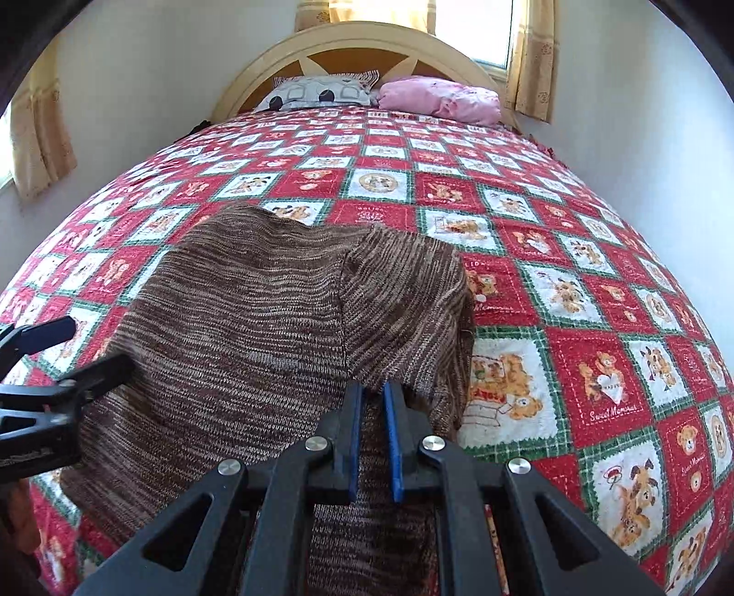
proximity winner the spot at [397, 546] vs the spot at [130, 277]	spot at [397, 546]
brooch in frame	no
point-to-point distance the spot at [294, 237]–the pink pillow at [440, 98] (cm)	119.6
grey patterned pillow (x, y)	[317, 92]
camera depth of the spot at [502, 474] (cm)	6.5
